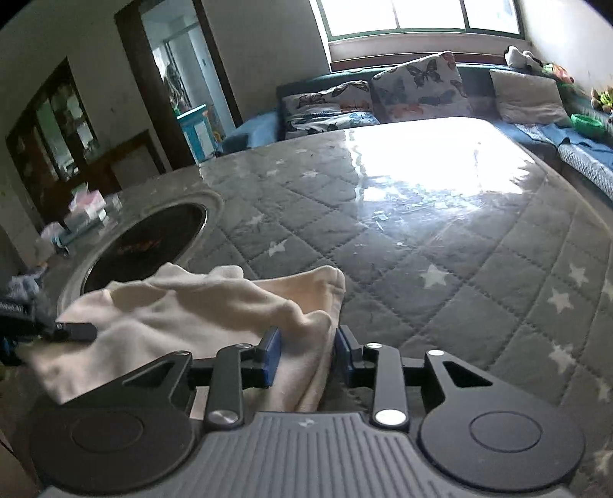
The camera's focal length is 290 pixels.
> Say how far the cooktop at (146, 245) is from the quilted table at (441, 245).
0.38 metres.
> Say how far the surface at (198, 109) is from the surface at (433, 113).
2.64 metres.
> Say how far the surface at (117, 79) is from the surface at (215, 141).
1.79 metres.
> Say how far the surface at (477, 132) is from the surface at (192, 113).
3.16 metres.
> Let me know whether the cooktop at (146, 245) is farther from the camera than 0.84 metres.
No.
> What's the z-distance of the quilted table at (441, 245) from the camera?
0.21 metres.
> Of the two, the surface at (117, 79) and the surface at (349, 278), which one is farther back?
The surface at (117, 79).
